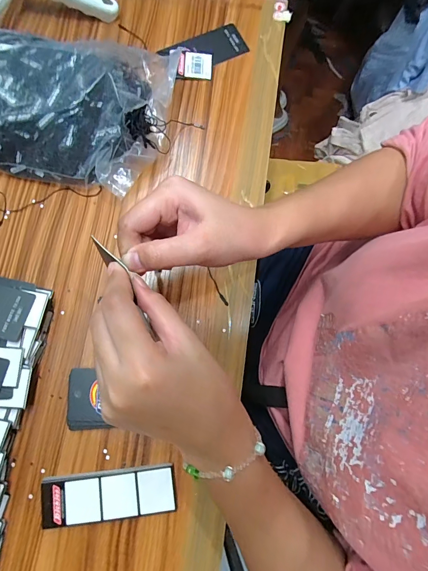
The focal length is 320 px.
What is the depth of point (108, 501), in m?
0.290
